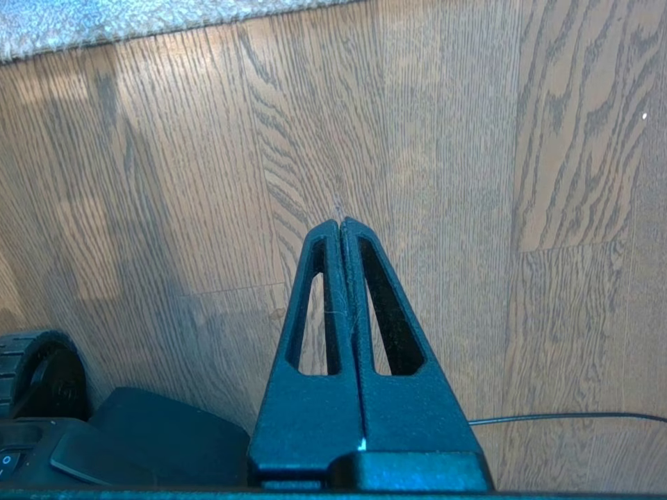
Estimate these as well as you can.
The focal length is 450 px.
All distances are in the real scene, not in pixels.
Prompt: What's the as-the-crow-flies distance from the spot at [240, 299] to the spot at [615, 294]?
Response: 427 millimetres.

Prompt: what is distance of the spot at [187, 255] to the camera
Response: 485 millimetres.

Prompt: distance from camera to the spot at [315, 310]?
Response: 519 millimetres.

